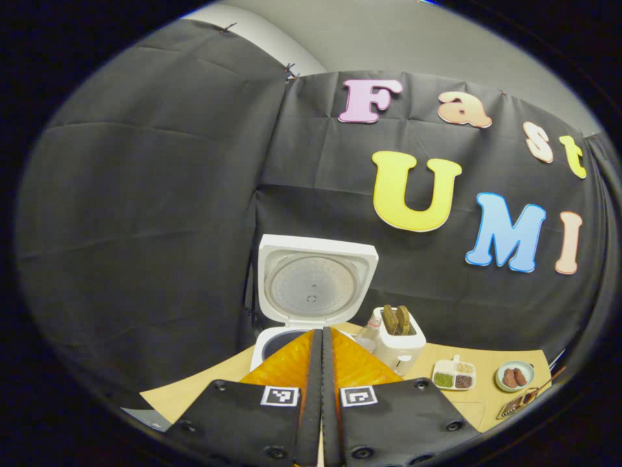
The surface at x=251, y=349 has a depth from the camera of 555 mm.
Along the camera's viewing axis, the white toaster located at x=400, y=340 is 438 mm out.
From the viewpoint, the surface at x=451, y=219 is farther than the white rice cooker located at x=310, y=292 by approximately 159 mm.
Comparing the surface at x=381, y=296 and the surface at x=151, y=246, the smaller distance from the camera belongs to the surface at x=151, y=246.
